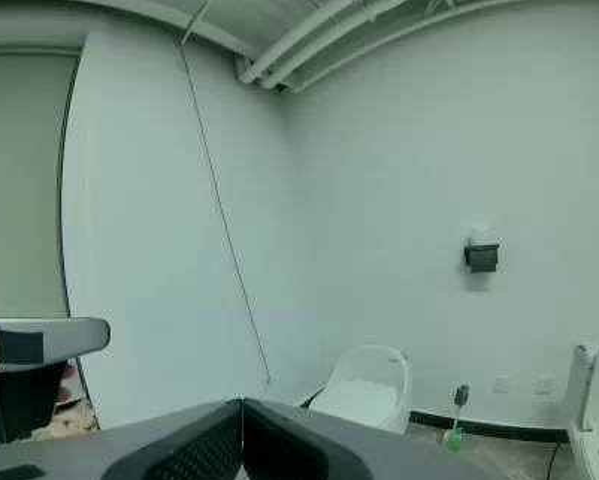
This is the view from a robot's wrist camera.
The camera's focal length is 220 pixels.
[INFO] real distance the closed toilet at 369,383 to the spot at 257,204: 1.24 meters.
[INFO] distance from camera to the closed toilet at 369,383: 1.05 meters.
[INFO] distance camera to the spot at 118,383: 0.58 meters.
